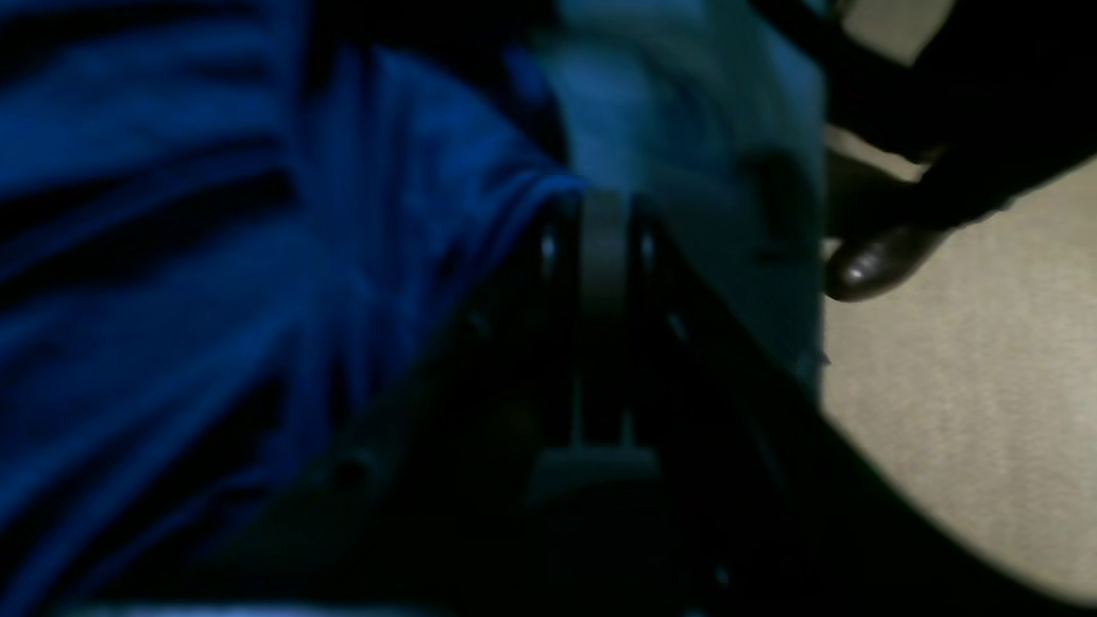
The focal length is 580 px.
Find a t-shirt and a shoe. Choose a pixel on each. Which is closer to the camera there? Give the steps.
T-shirt: at (180, 223), depth ≈ 19.8 cm
Shoe: at (879, 259), depth ≈ 88.7 cm
Comparison: 19.8 < 88.7
Closer to the camera: t-shirt
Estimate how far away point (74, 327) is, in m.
0.19
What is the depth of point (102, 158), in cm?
19.9
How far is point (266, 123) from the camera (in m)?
0.20
